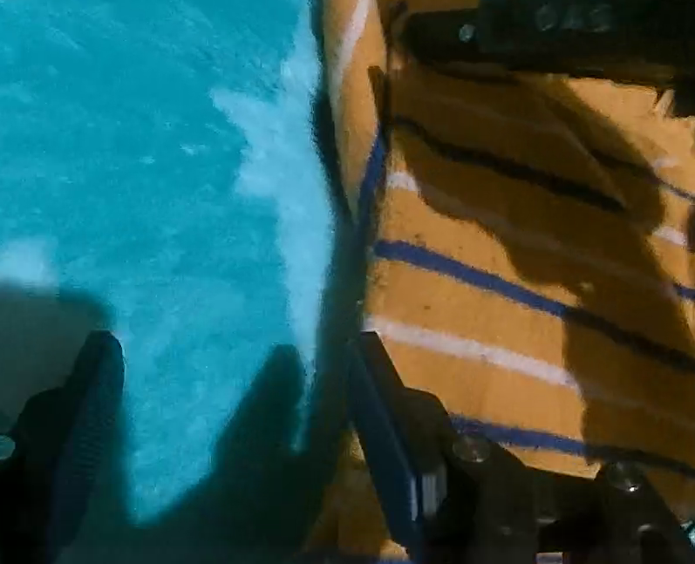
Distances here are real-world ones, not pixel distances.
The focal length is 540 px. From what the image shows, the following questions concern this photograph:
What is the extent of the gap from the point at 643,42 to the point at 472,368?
3.76 inches

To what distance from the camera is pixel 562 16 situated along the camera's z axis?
121mm

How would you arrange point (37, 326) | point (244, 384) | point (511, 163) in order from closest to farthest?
point (37, 326)
point (244, 384)
point (511, 163)

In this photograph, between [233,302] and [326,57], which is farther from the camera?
[326,57]

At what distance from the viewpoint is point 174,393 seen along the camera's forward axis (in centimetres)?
13.3

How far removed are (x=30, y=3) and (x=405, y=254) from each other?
13.6cm

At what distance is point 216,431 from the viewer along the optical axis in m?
0.137

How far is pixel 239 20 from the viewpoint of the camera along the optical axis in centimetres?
16.2

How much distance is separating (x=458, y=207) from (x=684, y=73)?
77mm

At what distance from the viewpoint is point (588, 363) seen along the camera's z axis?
0.543 feet

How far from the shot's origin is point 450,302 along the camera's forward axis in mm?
147

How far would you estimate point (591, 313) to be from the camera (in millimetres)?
169

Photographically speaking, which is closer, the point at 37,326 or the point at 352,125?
the point at 37,326

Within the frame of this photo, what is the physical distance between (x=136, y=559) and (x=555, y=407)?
0.127 m

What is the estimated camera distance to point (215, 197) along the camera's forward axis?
0.149 metres

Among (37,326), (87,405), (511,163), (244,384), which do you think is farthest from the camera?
(511,163)

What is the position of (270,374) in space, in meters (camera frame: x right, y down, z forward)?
(-0.021, 0.026, 0.148)

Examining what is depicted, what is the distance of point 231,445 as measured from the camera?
139mm

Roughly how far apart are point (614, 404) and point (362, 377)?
112 millimetres

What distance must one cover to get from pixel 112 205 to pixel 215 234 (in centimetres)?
3.0

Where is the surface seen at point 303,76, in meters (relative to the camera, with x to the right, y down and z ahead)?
(-0.014, -0.069, 0.171)

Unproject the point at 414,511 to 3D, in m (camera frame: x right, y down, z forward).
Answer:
(0.012, 0.036, 0.078)

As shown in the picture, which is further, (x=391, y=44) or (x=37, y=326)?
(x=391, y=44)
